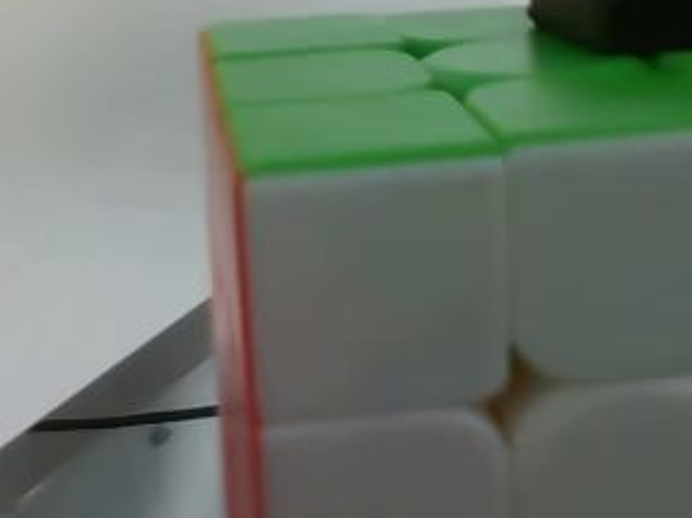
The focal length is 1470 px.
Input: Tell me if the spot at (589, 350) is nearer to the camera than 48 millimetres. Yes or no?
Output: no
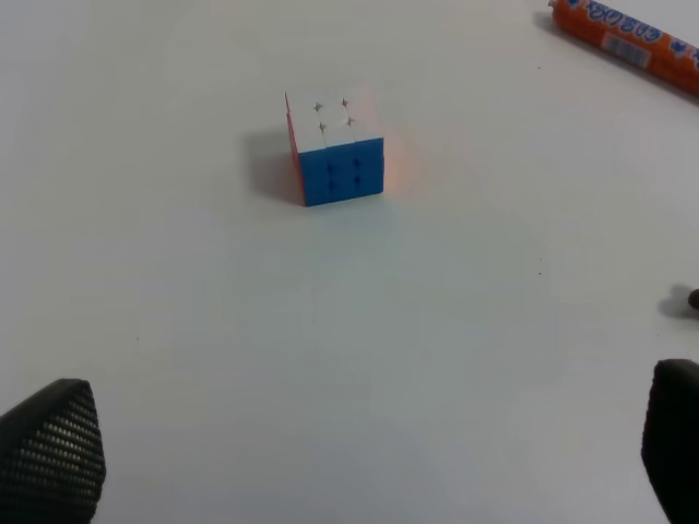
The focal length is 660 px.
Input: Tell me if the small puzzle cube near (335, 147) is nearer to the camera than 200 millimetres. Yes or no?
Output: no
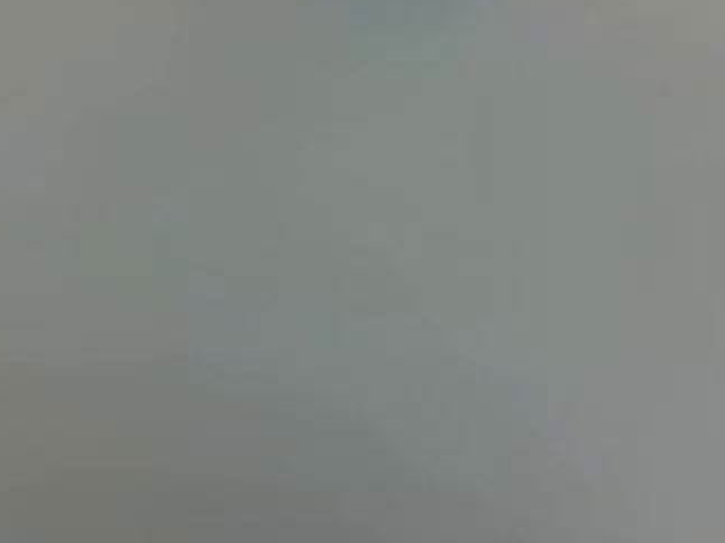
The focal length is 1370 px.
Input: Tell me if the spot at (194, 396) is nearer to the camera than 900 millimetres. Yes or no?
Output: yes
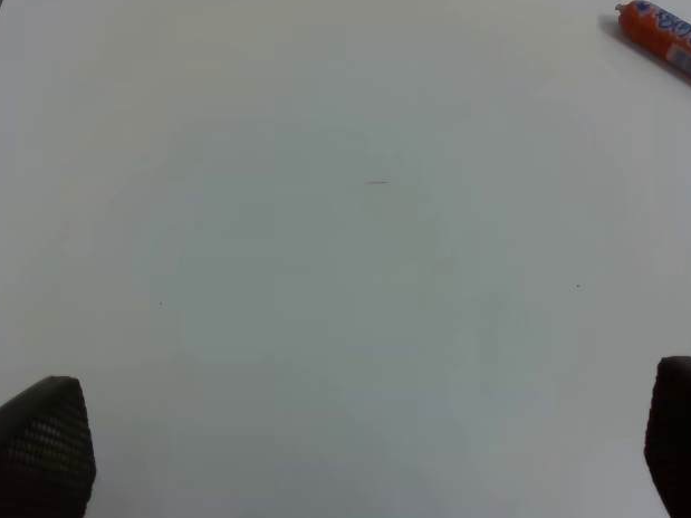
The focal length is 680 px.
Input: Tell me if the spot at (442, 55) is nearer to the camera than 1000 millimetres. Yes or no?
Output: yes
